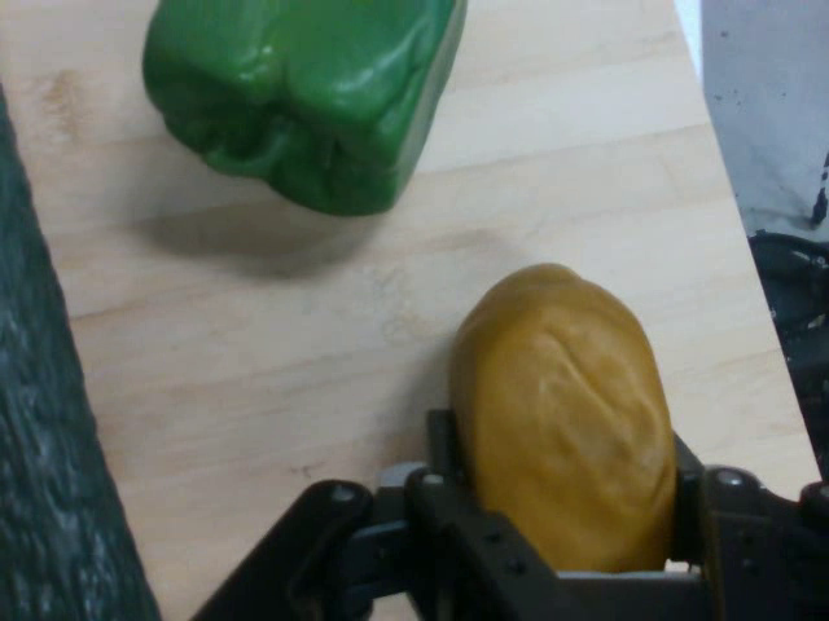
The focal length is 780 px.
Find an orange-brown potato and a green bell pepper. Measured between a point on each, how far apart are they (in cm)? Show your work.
Orange-brown potato: pixel (564, 388), depth: about 14.7 cm
Green bell pepper: pixel (305, 91), depth: about 16.4 cm
Offset across the image: about 7.9 cm
Depth offset = 16.4 - 14.7 = 1.7 cm
Distance = sqrt(offset across the image^2 + depth offset^2) = sqrt(7.9^2 + 1.7^2) = 8.1 cm
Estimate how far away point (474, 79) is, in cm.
23.3
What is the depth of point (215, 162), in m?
0.191
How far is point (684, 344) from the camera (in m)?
0.226
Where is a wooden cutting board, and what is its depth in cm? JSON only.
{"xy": [259, 351], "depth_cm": 21.2}
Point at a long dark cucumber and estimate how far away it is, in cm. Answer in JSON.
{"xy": [39, 453], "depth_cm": 17.1}
